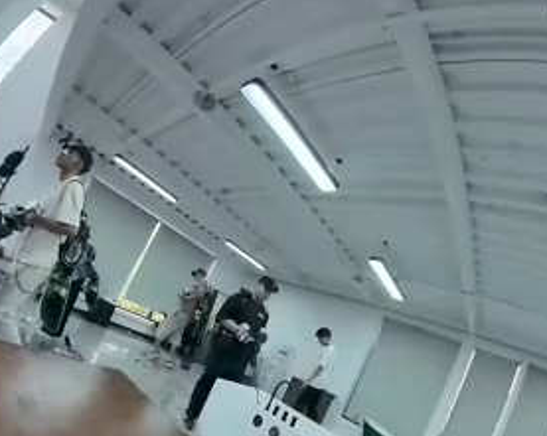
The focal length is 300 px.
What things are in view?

People, ceiling lights, window blinds, a white panel with dark slots

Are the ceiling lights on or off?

The ceiling lights are on.

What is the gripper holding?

Nothing that can be seen

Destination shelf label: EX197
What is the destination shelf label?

EX197

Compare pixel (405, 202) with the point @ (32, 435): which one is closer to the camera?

The point @ (32, 435).

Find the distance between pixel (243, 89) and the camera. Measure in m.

2.18 m.

